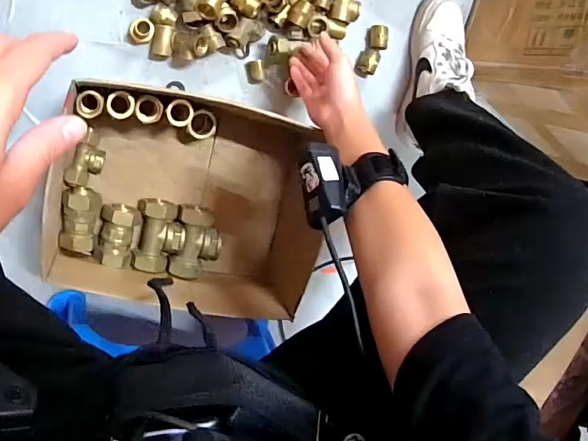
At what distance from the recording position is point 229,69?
56.6 cm

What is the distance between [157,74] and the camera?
534 mm

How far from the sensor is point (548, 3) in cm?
54.1

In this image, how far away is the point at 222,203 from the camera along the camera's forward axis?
0.614 m

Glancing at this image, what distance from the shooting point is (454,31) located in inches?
24.58

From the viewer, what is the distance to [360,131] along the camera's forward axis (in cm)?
44.5

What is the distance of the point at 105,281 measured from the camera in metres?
0.516

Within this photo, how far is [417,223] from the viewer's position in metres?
0.341

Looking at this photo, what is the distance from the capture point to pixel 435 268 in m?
0.319

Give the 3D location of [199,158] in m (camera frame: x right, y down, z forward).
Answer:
(-0.119, -0.077, 0.572)

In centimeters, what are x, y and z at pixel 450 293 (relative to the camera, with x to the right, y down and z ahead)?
(11.0, 5.2, 30.9)

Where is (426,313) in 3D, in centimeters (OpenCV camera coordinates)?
(9.0, 6.2, 29.9)
